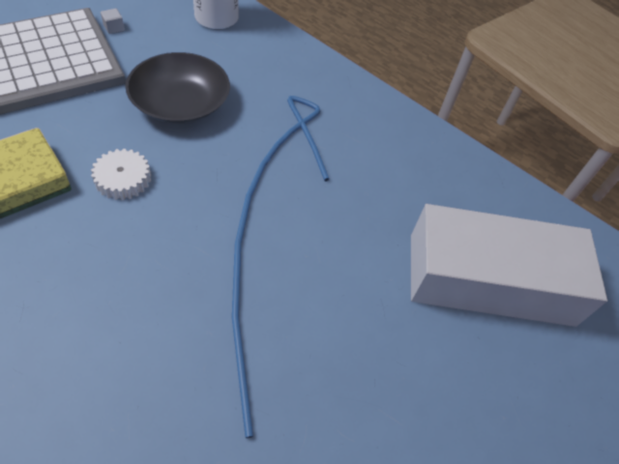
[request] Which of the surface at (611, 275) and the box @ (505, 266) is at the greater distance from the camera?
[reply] the surface at (611, 275)
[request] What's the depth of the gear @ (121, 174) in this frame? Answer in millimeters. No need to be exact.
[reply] 487 millimetres
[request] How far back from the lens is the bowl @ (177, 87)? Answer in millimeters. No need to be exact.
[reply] 575 millimetres
